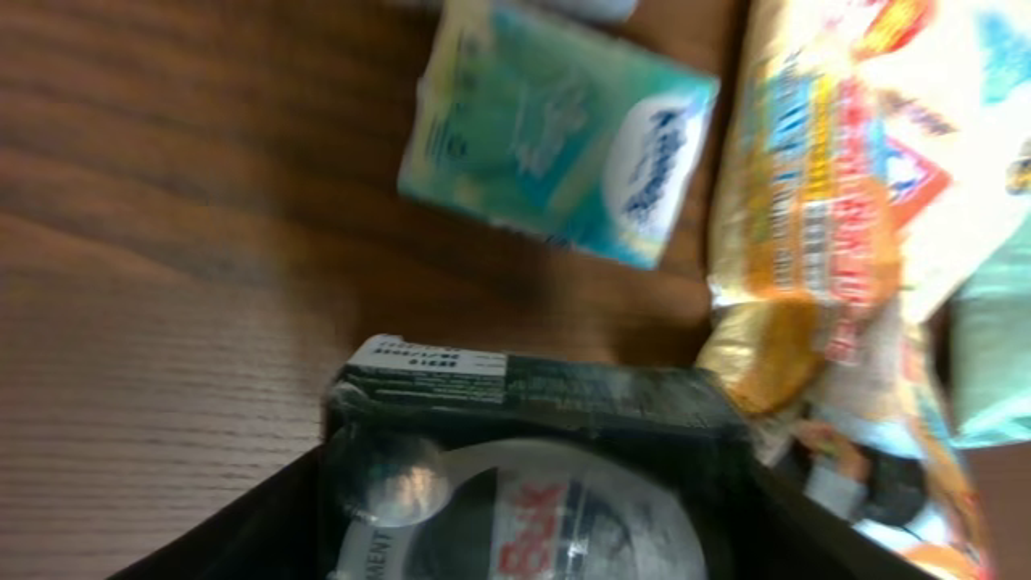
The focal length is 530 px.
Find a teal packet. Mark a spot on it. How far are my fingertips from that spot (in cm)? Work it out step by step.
Where the fingertips would meet: at (513, 476), depth ≈ 9.5 cm
Teal packet: at (556, 144), depth ≈ 12.9 cm
Ahead = object depth - fingertip depth = 12.9 - 9.5 = 3.4 cm
Right of the fingertips ≈ 1.0 cm
Down from the fingertips ≈ -7.0 cm
Straight-line distance = √(ahead² + right² + down²) = √(3.4² + 1.0² + (-7.0)²) = 7.8 cm
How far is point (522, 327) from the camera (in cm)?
16.5
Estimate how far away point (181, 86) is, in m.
0.134
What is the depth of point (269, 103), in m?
0.140
